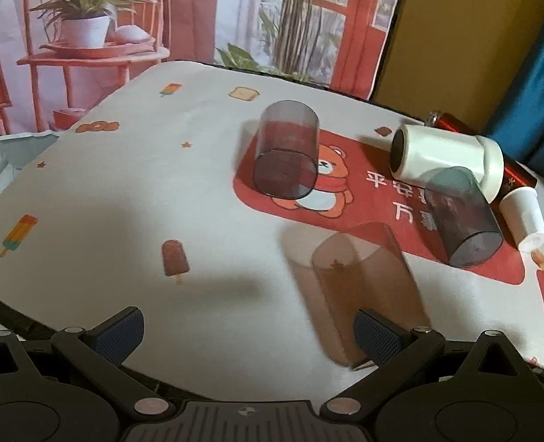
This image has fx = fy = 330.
**Question:** what is distance of the red mat at (384,208) to the camera
Answer in a sentence. It may not be in the frame, in which case answer "unknown".
**Answer:** The distance between the camera and the red mat at (384,208) comes out to 33.3 cm.

**Question:** Please report the distance between the lens and the white cylinder jar at (446,156). Answer in a sentence. It may not be in the frame, in which case answer "unknown".
**Answer:** Relative to the camera, the white cylinder jar at (446,156) sits at a depth of 31.8 cm.

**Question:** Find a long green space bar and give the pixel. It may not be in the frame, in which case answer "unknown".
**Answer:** unknown

